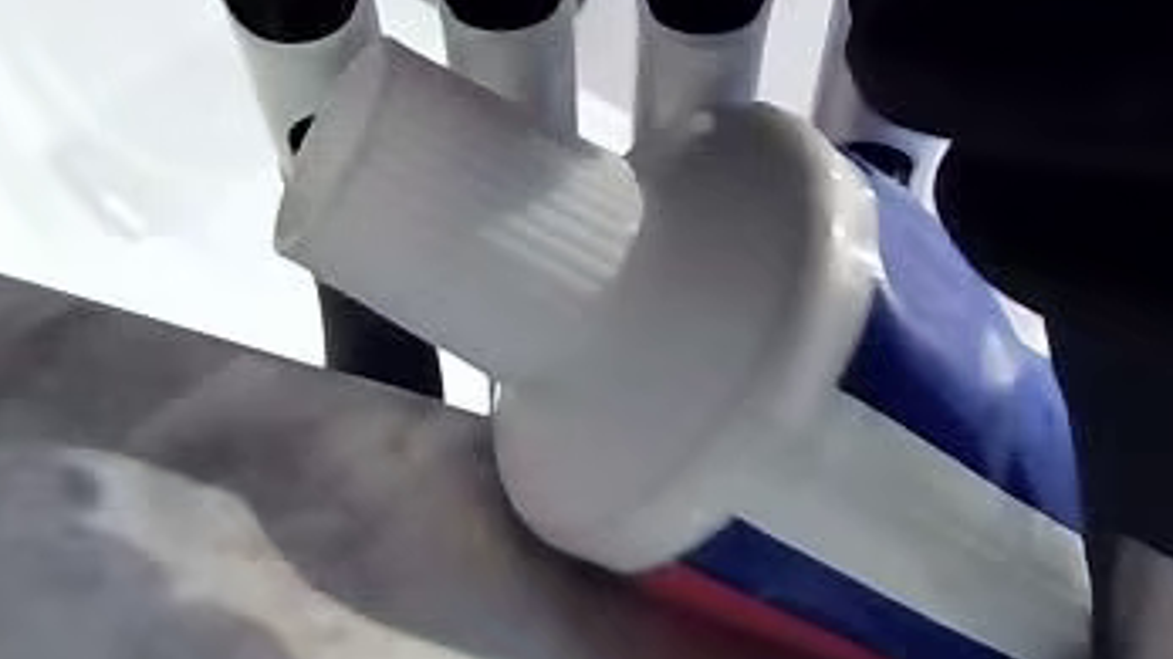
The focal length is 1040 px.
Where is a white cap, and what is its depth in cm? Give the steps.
Pixel: (478, 228)
Edges: (304, 138), (599, 289)
Size in the image = √((599 − 304)² + (289 − 138)²) = 331 px
Physical size ≈ 2.6 cm
Distance = focal length × physical size / size in the image = 1040 × 2.6 / 331 = 8.2 cm
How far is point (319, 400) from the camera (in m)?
0.087
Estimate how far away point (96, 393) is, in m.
0.078
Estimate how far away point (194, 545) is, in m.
0.073
